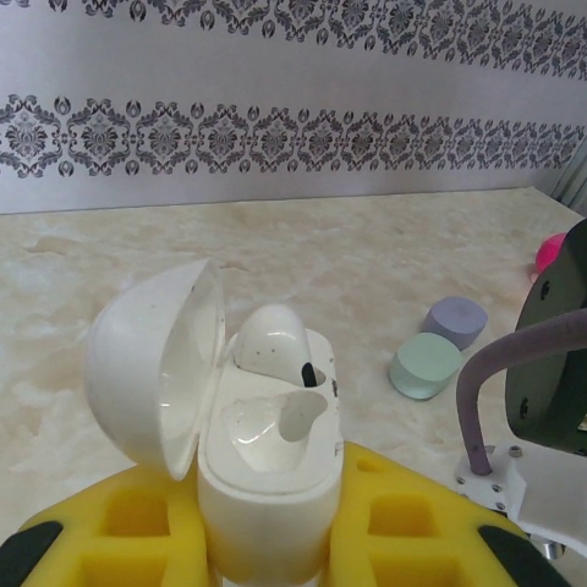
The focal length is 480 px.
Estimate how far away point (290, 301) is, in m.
0.412
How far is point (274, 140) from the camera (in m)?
0.511
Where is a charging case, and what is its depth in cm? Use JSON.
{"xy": [170, 396], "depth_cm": 6.7}
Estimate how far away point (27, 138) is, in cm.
40.2
